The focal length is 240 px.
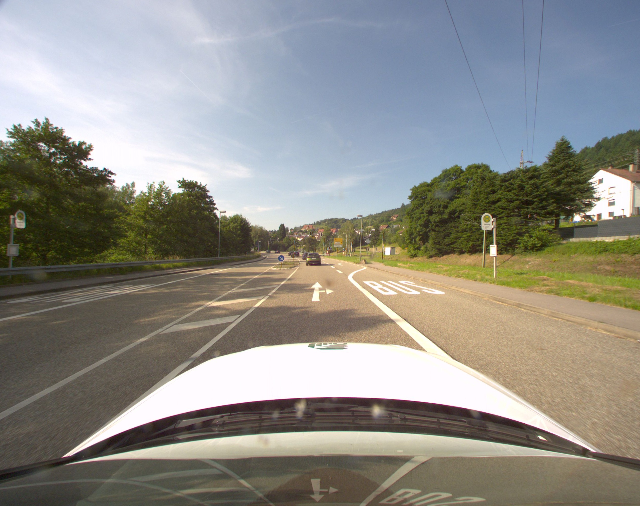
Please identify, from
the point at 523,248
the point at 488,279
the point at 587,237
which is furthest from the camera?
the point at 523,248

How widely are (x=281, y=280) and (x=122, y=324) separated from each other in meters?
8.74

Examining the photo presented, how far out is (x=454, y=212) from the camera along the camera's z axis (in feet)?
149

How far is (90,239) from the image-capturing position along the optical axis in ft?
53.9

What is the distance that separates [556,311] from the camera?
5655 millimetres

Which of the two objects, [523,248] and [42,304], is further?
[523,248]

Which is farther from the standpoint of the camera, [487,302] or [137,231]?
[137,231]

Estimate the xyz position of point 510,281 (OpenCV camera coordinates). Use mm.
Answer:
(7737, 1241, 9976)

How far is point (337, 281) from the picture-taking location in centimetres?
1303

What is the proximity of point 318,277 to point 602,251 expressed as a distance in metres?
29.8

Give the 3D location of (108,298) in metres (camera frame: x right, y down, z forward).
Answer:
(-8.00, 1.72, 8.86)

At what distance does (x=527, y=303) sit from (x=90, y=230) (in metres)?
20.6

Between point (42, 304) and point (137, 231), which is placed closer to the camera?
point (42, 304)

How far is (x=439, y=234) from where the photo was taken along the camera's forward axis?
49.4 meters

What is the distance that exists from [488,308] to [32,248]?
21.8 meters

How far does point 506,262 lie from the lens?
1315 inches

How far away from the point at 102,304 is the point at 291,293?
6.13m

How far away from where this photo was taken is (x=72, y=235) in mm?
13685

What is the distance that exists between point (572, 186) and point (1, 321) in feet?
176

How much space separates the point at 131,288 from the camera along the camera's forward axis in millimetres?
11408

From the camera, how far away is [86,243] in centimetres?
1436

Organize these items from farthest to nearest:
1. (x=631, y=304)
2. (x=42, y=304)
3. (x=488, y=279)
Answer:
(x=488, y=279) > (x=42, y=304) > (x=631, y=304)

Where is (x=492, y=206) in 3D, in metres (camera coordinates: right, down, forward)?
(26.57, -6.94, 37.81)
